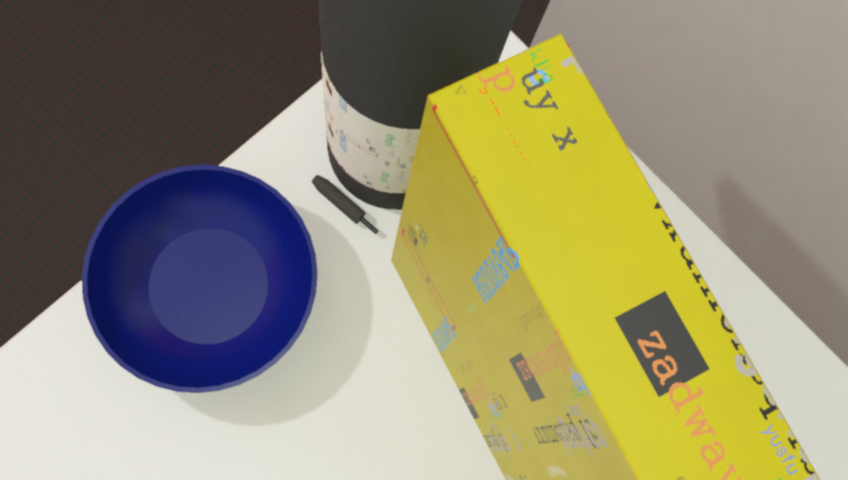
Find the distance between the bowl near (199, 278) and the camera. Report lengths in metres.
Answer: 0.592 metres
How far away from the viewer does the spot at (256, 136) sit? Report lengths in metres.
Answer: 0.620 metres
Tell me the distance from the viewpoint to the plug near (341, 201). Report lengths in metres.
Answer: 0.604 metres
